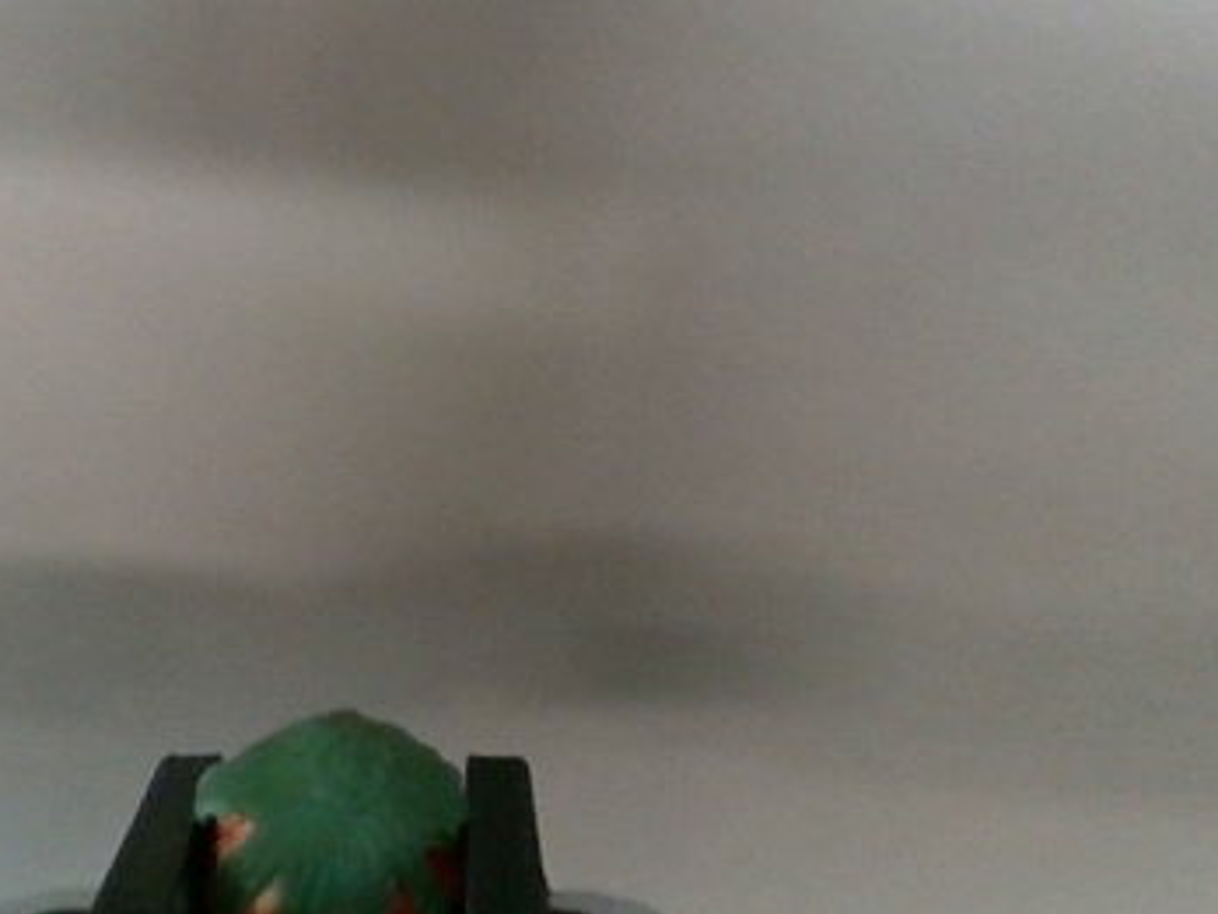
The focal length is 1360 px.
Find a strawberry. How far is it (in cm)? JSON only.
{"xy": [337, 817], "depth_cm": 13.6}
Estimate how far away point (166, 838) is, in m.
0.139
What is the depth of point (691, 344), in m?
0.193
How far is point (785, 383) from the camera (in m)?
0.196
